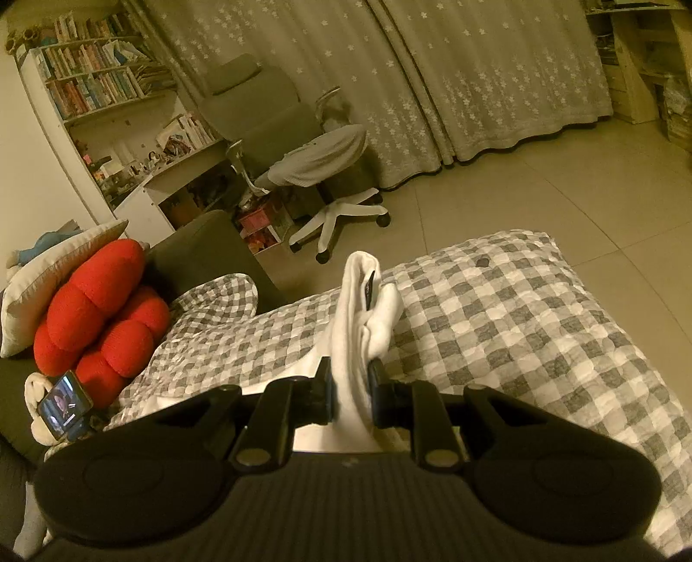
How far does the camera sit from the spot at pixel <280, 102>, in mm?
1428 millimeters.
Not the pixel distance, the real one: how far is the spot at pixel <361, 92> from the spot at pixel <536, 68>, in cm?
98.1 centimeters.
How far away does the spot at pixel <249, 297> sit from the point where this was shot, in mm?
632 millimeters.
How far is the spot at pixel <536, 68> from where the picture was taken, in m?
1.182 meters.
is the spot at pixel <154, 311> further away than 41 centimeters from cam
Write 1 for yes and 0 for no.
1
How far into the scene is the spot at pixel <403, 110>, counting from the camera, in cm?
149.1 centimeters.
